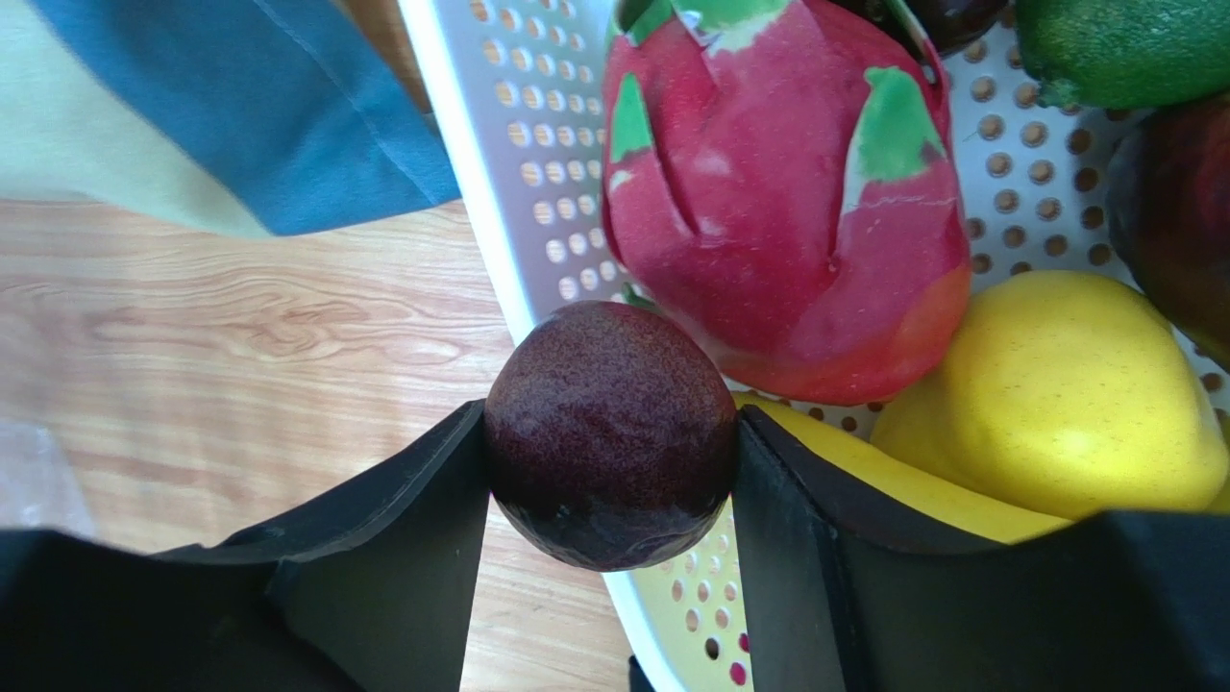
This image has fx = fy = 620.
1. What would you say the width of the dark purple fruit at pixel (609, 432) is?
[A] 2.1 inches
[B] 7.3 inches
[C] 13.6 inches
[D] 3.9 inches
A
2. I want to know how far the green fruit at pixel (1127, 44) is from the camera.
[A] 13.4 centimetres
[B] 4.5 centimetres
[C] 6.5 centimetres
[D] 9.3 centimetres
A
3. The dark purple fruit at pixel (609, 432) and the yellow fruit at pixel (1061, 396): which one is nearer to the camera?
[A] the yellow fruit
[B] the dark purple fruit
B
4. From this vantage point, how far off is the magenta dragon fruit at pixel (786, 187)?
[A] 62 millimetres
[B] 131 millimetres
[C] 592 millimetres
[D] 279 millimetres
B
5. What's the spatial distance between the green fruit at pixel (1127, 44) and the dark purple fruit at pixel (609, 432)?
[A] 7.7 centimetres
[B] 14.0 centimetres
B
